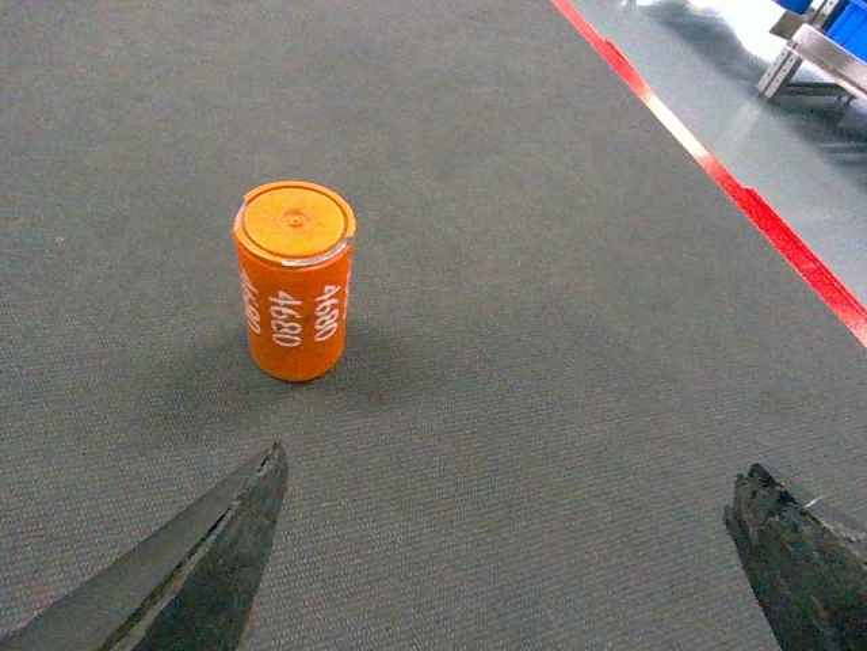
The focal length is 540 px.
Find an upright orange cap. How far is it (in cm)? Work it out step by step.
Position in the image: (294, 281)
Edge pixels: (241, 281), (350, 281)
Apparent span = 350 - 241 = 109 px
Real span ≈ 3.9 cm
Distance = focal length · real span / apparent span = 540 · 3.9 / 109 = 19.3 cm
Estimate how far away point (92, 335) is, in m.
0.23
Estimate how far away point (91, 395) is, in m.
0.21
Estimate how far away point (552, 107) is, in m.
0.46
